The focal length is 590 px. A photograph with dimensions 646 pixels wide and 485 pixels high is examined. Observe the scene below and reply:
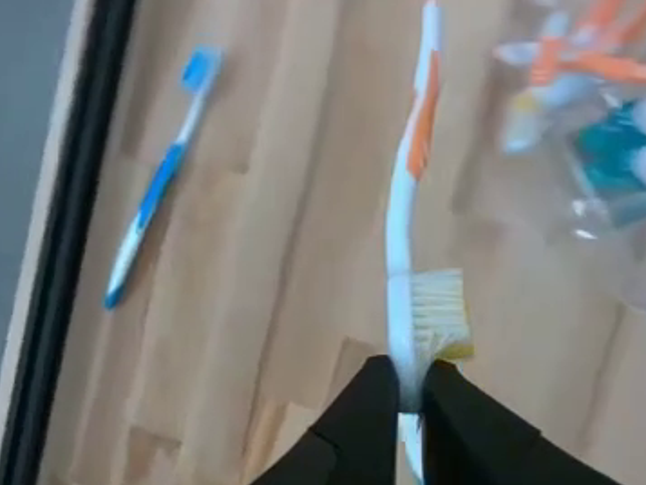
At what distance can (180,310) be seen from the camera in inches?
15.56

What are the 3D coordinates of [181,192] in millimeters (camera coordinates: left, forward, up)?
(92, 393, 32)

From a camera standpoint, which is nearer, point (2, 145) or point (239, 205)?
point (239, 205)

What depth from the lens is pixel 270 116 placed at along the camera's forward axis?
1.255 feet

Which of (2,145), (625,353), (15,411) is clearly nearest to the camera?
(625,353)

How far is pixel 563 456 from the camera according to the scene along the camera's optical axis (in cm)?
6.5

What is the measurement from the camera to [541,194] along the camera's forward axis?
0.359 metres

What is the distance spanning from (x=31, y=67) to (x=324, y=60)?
3.869 ft

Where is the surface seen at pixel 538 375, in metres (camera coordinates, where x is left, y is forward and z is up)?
(-0.137, 0.361, -0.085)

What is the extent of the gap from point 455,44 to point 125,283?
0.864ft

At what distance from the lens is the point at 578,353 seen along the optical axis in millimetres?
357

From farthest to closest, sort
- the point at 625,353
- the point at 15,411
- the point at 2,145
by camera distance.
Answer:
1. the point at 2,145
2. the point at 15,411
3. the point at 625,353

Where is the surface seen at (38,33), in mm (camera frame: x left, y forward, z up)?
(616, 1328, 452)

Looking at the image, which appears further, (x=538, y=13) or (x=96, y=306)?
(x=96, y=306)

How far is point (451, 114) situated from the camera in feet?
1.199

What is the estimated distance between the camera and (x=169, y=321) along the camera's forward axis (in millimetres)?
397

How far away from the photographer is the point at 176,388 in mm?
397

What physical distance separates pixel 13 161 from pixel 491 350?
128.6cm

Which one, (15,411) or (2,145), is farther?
(2,145)

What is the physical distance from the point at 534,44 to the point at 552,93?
32mm

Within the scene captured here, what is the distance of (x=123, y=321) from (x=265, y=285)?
0.101 meters

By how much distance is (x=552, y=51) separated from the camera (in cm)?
35.2

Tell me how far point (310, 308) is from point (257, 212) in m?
0.071
